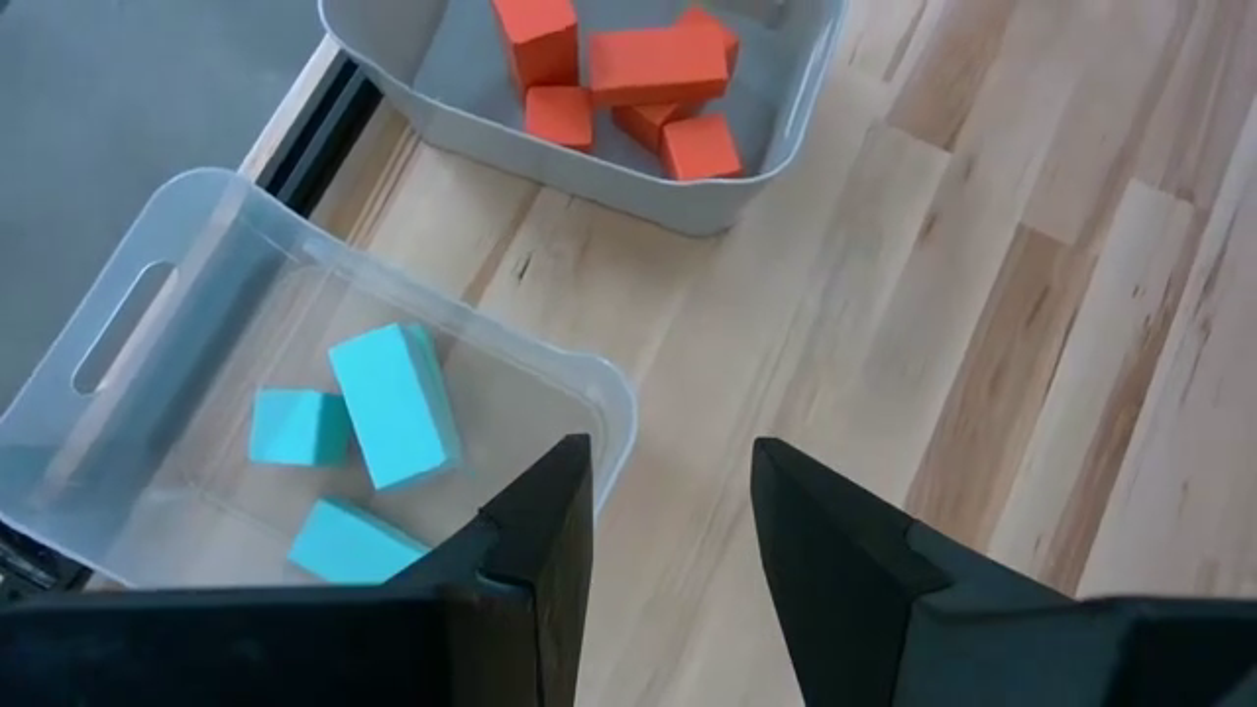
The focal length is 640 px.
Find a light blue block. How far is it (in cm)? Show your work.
Pixel: (299, 435)
Edges: (300, 389), (300, 464)
Size in the image = 464 - 389 = 75 px
True size ≈ 3.0 cm
Distance from the camera = focal length * true size / size in the image = 640 * 3.0 / 75 = 25.6 cm
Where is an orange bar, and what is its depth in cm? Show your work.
Pixel: (660, 65)
Edges: (591, 71), (726, 61)
Size in the image = sqrt((726 - 591)^2 + (71 - 61)^2) = 135 px
True size ≈ 5.9 cm
Distance from the camera = focal length * true size / size in the image = 640 * 5.9 / 135 = 28.0 cm
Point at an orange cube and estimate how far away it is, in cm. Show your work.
Pixel: (700, 150)
Edges: (662, 149), (734, 145)
Size in the image = sqrt((734 - 662)^2 + (149 - 145)^2) = 72 px
True size ≈ 3.3 cm
Distance from the camera = focal length * true size / size in the image = 640 * 3.3 / 72 = 29.3 cm
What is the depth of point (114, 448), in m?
0.264
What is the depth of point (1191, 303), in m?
0.311
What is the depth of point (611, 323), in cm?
30.3
